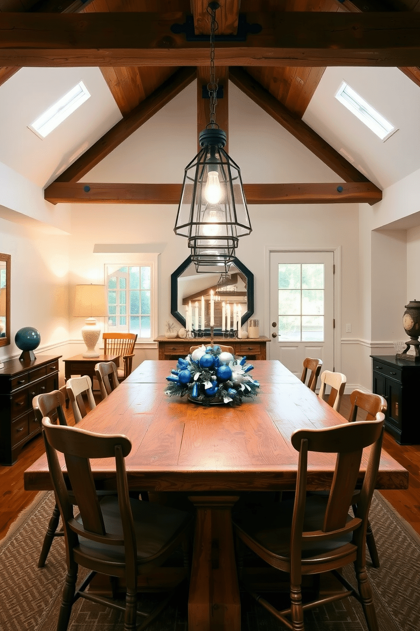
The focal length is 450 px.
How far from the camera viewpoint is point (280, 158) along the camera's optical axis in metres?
6.25

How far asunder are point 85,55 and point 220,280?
3843mm

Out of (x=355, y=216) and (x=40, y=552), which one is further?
(x=355, y=216)

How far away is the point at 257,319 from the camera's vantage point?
21.0 feet

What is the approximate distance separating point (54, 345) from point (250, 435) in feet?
15.3

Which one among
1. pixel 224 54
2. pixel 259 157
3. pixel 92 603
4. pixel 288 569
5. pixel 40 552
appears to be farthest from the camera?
pixel 259 157

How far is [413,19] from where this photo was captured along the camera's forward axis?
2.71 metres

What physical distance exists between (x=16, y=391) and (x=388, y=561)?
10.1 feet

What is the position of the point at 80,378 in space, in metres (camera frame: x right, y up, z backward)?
(-0.77, -0.37, -2.64)

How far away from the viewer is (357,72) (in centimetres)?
410

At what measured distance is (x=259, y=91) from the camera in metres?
5.95

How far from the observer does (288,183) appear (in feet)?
20.1

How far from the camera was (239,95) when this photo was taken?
6.17 meters

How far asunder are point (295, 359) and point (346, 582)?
180 inches

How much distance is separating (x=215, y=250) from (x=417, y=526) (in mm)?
2083

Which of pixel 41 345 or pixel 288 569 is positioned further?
pixel 41 345

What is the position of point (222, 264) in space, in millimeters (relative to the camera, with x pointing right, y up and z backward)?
(71, 293, -2593)

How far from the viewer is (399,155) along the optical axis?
457cm

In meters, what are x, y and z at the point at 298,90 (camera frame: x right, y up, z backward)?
(1.04, 2.66, -5.26)

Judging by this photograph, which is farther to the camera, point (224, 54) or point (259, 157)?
point (259, 157)

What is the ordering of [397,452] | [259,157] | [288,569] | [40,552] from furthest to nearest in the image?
1. [259,157]
2. [397,452]
3. [40,552]
4. [288,569]

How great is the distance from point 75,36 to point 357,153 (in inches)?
141

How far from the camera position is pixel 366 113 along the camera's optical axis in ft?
15.1
